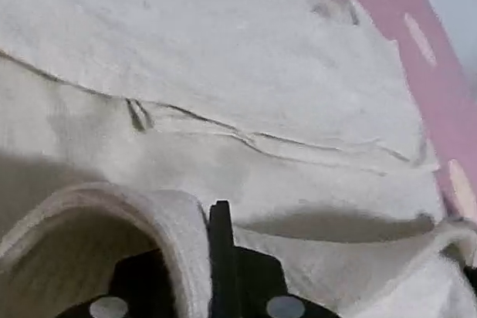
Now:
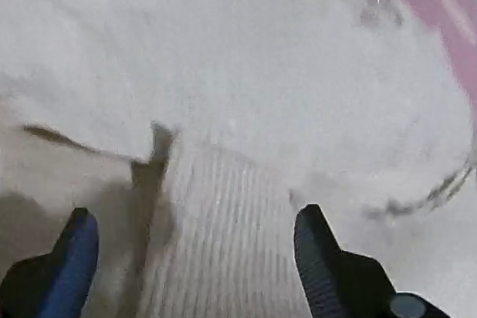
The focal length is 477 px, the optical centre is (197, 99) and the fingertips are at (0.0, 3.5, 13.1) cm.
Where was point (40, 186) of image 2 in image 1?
out of view
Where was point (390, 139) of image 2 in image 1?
[328, 122]
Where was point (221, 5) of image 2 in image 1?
out of view
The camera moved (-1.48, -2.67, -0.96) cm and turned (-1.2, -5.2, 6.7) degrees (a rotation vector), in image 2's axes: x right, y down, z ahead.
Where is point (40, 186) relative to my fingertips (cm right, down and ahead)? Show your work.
Same point in image 1: out of view, so can't triangulate
Estimated depth ≈ 13.5 cm
Right of the camera ≈ -4.7 cm
Down from the camera ≈ 2.6 cm
From the fingertips = (right, down, depth) - fingertips = (-4.7, 2.6, 13.5) - (0.0, 3.5, 13.1) = (-4.7, -0.9, 0.4) cm
Between the fingers? maybe
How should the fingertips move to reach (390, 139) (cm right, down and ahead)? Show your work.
Same point in image 1: (328, 122)
Lens distortion: significant, but it mostly cancels in the depth
Without the rotation = (328, 122) rotated by (1.2, 5.2, -6.7) degrees = (377, 94)
Shift in y = 94 - 139 = -45 px
Pixels from centre = 94 - 99 = -5 px
Depth = (focal length * move down - pixels from centre * move ahead) / shift = (477 * (-2.67) - (-5) * (-0.96)) / (-45) = (-1273.59 - 4.8) / (-45) = -1278.39 / (-45) = 28.4 cm
Right of the camera ≈ 12.2 cm
Down from the camera ≈ 2.5 cm
From the fingertips = (right, down, depth) - fingertips = (12.2, 2.5, 28.4) - (0.0, 3.5, 13.1) = (12.2, -1.0, 15.3) cm
Between the fingers? no
